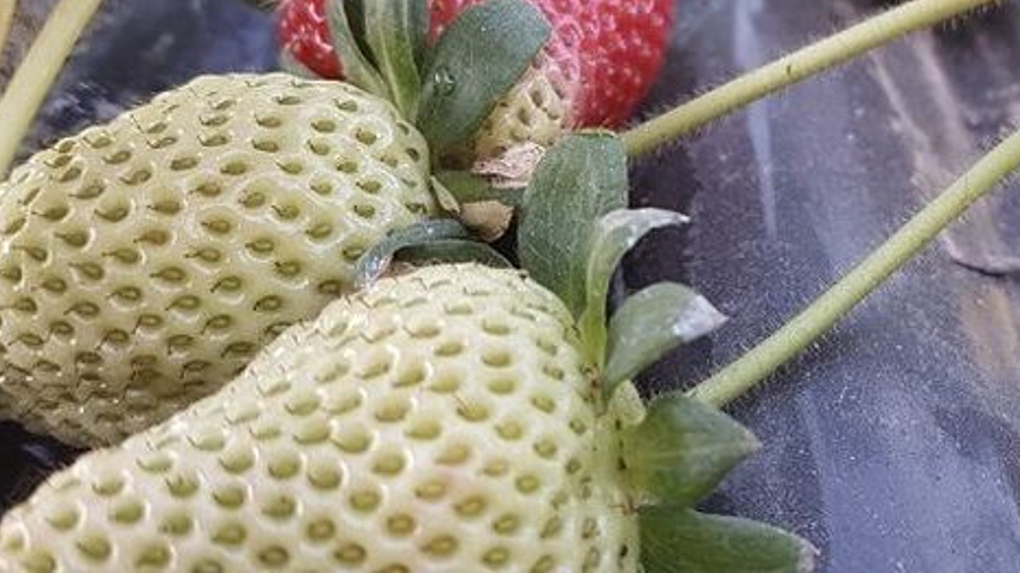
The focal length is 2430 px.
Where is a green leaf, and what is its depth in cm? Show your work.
Location: (570, 211)
Opposite edges: (546, 287), (594, 134)
Apparent span = √((594 − 546)² + (287 − 134)²) = 160 px
Physical span ≈ 1.2 cm
Depth = focal length × physical span ÷ apparent span = 2430 × 1.2 ÷ 160 = 18.2 cm
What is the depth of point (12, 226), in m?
0.190
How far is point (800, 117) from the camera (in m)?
0.236
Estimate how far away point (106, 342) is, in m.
0.187
